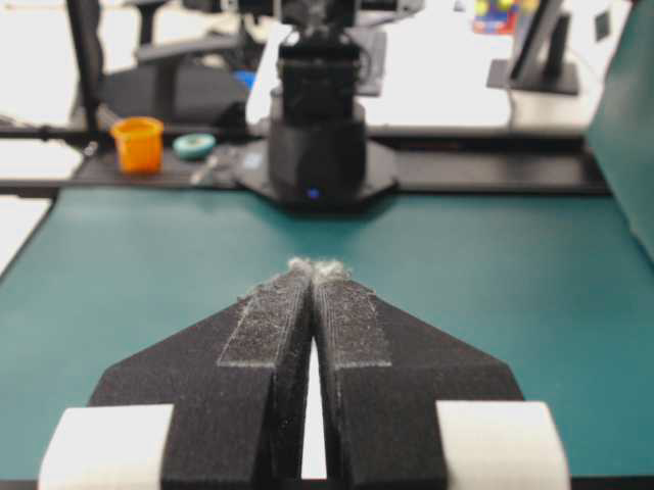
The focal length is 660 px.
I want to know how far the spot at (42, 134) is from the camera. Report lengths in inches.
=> 38.7 inches
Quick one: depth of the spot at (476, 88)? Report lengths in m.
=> 1.251 meters
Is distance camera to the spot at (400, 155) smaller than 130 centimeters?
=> yes
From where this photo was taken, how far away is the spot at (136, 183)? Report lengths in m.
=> 0.863 meters
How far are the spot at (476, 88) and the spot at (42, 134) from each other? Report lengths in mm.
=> 766 millimeters
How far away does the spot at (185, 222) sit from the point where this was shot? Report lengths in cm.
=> 78.5 centimeters
